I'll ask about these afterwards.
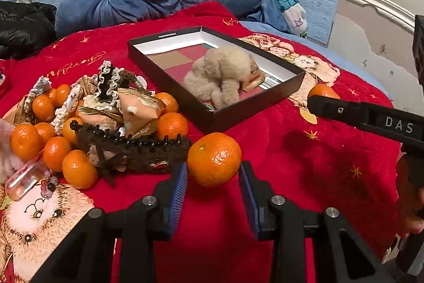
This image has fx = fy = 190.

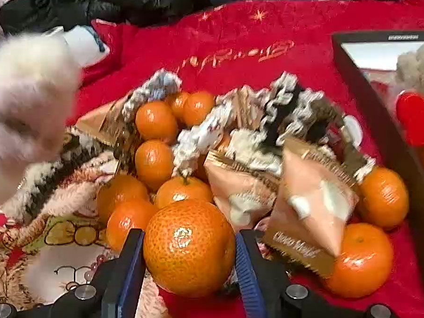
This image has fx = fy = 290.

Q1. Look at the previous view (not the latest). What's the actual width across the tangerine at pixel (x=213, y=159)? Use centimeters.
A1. Something like 3.8 cm.

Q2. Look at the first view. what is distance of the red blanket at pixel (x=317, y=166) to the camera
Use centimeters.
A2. I'd say 18.5 cm.

